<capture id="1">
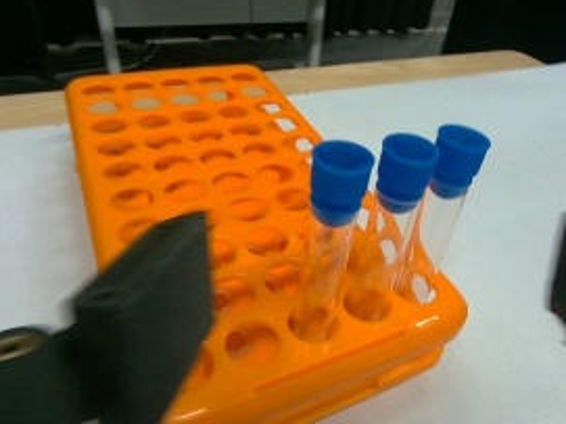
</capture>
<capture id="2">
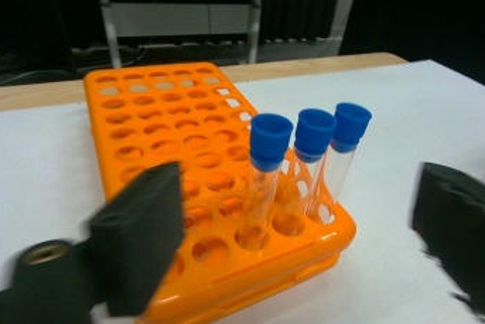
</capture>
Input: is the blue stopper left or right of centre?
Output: Right.
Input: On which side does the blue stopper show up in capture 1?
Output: Right.
